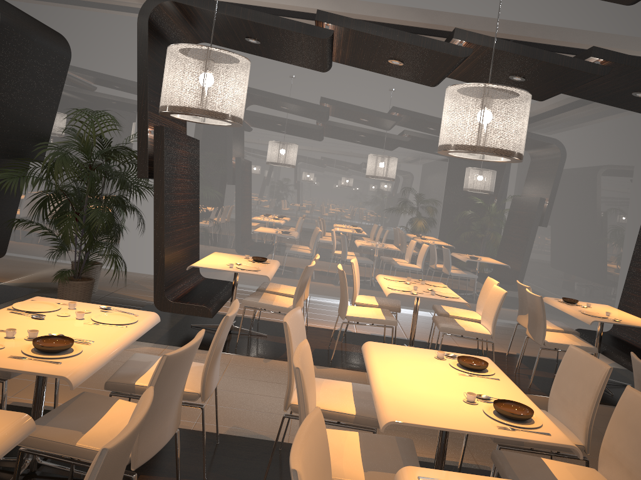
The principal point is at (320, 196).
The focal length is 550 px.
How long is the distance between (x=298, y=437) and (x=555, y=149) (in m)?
7.36

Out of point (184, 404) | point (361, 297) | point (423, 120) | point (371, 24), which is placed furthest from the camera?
point (423, 120)

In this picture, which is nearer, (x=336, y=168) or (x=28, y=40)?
(x=28, y=40)

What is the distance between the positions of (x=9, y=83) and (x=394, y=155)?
487cm

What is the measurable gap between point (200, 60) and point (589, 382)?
315 cm

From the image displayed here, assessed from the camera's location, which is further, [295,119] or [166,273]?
[295,119]

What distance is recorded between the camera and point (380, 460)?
93.0 inches

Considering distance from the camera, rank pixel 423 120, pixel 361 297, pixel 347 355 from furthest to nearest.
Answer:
pixel 423 120 → pixel 361 297 → pixel 347 355

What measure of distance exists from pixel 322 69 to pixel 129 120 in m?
3.30

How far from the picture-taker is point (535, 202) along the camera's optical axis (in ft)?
26.1

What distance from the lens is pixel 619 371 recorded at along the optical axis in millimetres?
6247

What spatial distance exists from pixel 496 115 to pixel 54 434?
322cm

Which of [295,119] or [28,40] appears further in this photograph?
[295,119]

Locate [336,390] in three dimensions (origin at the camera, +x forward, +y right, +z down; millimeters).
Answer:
(3137, 90, 1100)

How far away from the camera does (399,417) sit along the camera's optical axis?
2.19m

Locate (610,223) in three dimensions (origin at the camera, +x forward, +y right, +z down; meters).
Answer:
(7.95, 4.16, 0.39)

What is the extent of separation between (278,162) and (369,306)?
293 cm

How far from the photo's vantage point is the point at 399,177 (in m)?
7.97

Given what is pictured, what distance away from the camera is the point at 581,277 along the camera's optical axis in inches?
314

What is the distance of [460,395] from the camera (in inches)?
101

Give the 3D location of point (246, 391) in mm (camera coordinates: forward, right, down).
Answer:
(4173, -559, 1473)

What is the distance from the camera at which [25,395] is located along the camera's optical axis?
11.8 feet

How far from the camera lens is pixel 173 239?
532 cm
